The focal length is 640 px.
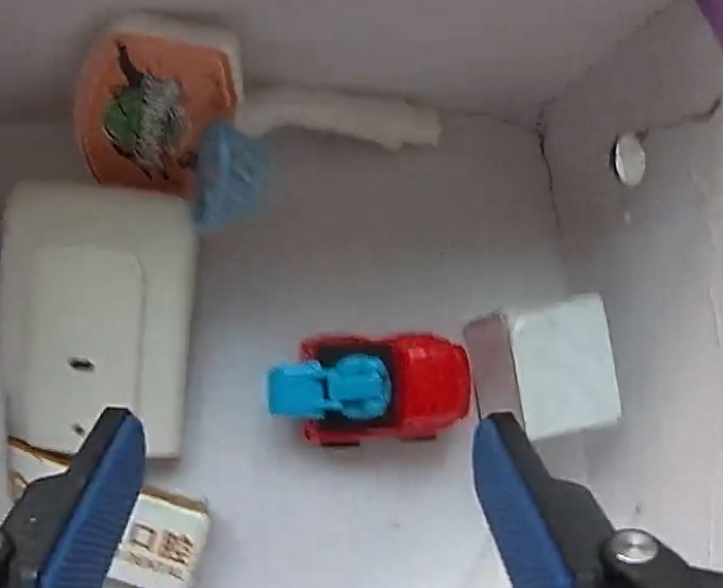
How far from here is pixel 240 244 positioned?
0.850 ft

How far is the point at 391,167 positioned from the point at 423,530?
15.9 centimetres

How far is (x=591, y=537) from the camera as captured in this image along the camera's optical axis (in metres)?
0.079

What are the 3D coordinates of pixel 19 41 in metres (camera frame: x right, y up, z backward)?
(-0.125, 0.092, -0.195)

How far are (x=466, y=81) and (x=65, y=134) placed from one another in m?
0.181

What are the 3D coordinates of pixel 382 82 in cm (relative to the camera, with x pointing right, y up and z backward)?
(1.0, 9.1, -26.3)

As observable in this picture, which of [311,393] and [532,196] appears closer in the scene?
[311,393]

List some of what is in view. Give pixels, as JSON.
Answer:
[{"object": "small red-and-blue plastic toy truck", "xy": [374, 390]}]

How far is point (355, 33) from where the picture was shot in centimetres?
22.6

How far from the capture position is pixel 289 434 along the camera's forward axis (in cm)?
24.2

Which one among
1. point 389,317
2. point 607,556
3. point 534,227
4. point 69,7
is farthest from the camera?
point 534,227

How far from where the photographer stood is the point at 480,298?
0.275 meters

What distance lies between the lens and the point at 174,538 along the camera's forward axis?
0.675 feet

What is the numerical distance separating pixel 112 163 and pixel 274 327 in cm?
9.7

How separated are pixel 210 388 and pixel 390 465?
0.078m

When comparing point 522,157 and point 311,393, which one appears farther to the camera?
point 522,157

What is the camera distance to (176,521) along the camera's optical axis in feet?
0.678

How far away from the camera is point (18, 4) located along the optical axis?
0.572ft
